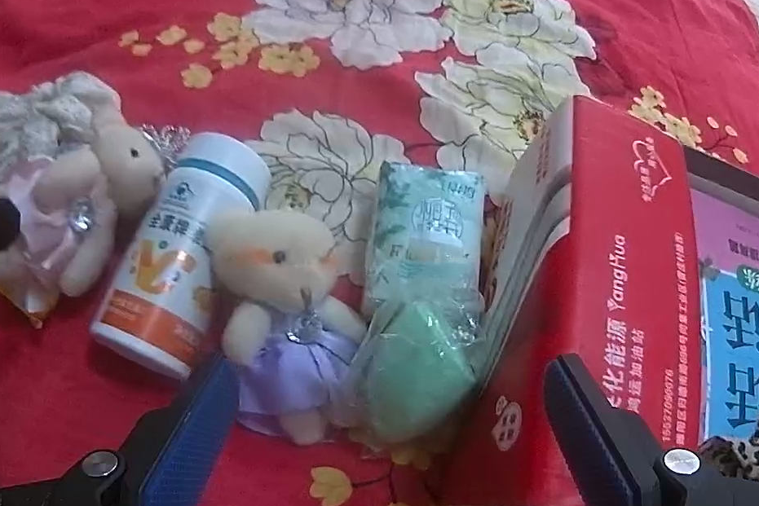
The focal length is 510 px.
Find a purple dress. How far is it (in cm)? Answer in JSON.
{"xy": [299, 366], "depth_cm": 19.0}
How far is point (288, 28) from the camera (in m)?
0.343
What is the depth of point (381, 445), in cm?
20.1
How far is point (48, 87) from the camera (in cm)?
24.1
